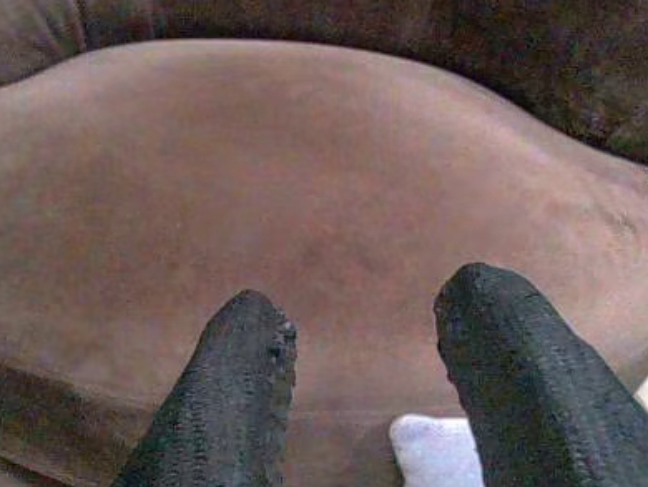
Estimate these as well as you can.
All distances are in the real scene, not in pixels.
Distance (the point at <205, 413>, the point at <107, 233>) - 418 millimetres
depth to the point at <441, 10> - 777 millimetres
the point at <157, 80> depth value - 648 millimetres
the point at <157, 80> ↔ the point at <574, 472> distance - 638 millimetres
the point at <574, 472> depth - 61 millimetres
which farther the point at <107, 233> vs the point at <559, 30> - the point at <559, 30>
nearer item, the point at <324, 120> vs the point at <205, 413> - the point at <205, 413>
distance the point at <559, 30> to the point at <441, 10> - 150 millimetres
